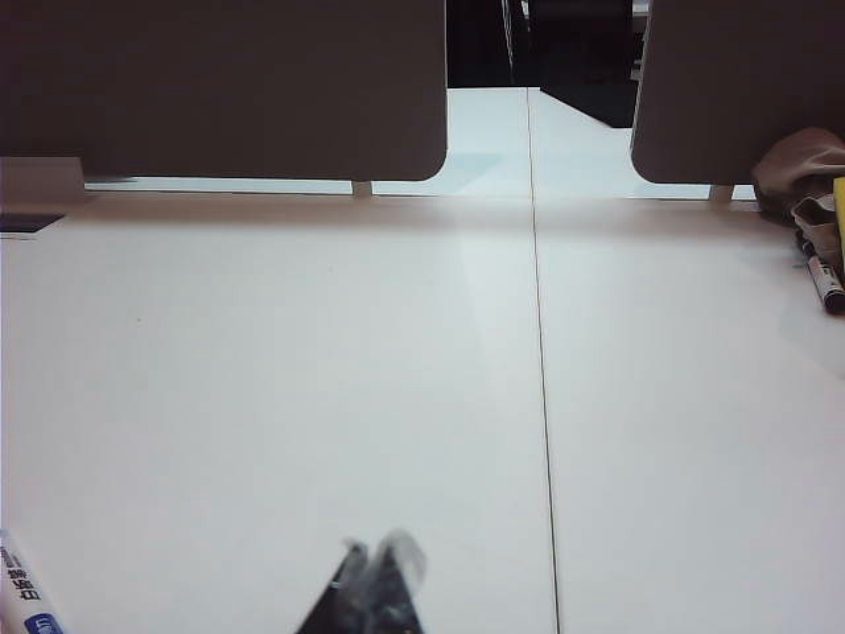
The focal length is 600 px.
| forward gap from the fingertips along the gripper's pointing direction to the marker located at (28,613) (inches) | 3.2 |
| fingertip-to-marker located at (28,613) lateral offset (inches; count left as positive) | 6.3 |
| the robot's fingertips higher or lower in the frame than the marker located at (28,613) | higher |
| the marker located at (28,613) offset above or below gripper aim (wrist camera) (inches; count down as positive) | 6.1 |
